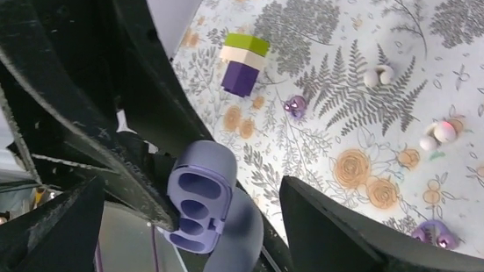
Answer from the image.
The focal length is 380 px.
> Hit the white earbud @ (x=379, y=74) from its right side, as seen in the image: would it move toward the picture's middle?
yes
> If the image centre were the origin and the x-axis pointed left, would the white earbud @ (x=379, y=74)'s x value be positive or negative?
negative
